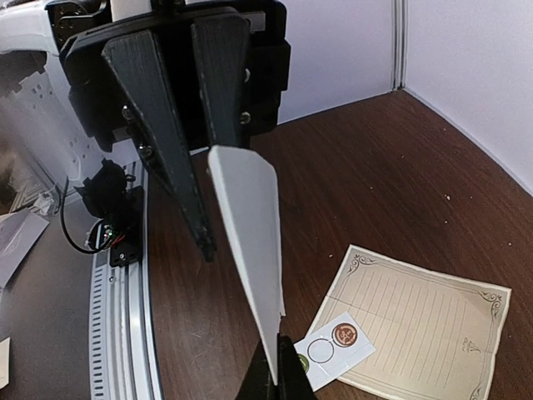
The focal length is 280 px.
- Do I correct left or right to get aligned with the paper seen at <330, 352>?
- Right, that's it.
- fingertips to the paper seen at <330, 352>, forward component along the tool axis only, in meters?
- 0.144 meters along the approach axis.
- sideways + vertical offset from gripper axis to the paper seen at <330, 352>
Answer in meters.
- It's 0.071 meters right and 0.210 meters down.
